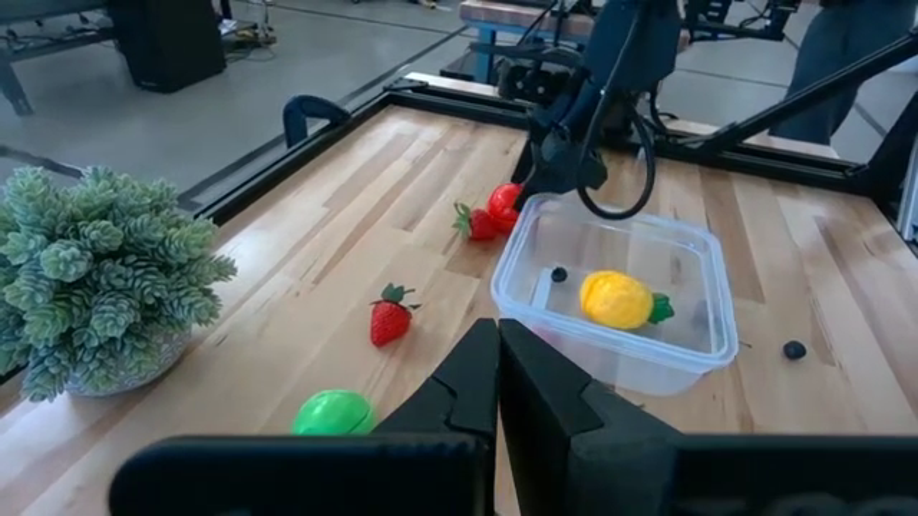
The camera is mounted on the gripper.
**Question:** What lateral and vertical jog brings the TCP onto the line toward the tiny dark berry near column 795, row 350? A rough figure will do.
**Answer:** right: 11 in, down: 6 in

